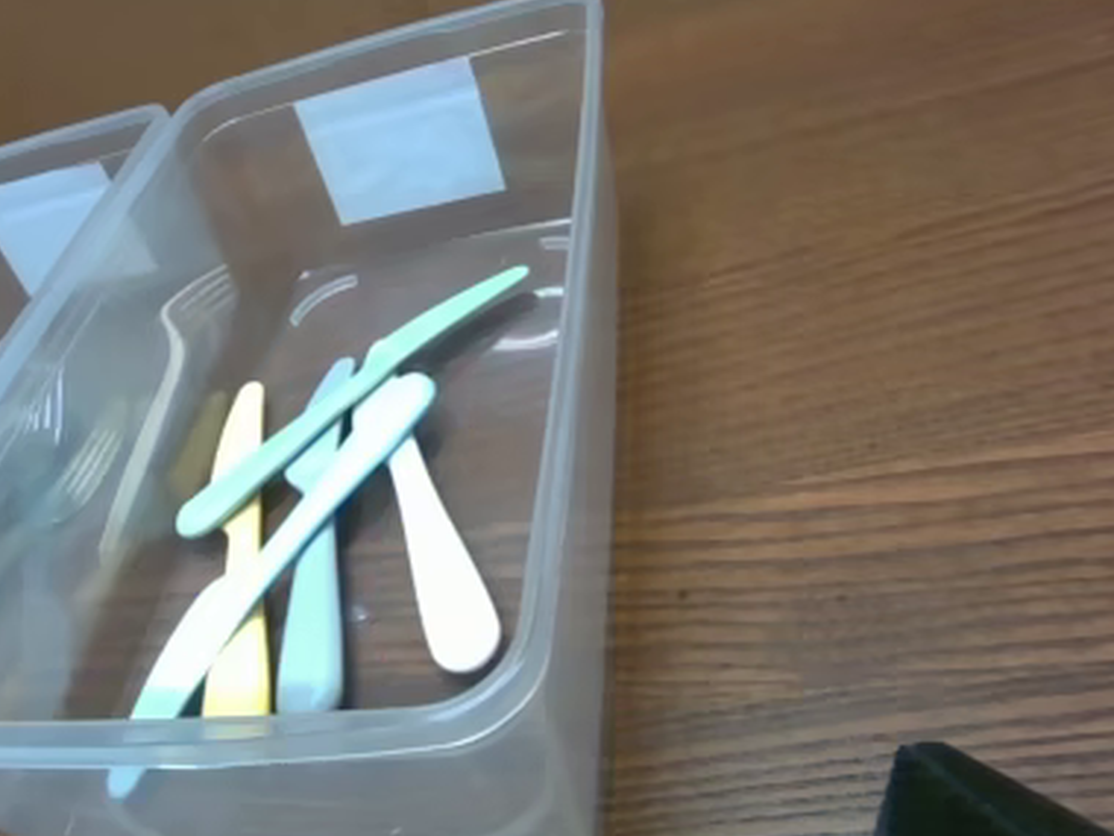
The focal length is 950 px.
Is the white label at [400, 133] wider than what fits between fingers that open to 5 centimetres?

Yes

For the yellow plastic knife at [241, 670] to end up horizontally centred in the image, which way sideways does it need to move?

Right

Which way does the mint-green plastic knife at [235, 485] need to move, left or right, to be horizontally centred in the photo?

Right

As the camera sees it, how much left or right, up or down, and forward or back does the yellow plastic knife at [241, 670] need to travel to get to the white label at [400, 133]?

Right: 5 centimetres, then up: 21 centimetres, then forward: 12 centimetres

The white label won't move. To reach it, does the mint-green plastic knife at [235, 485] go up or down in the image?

Up

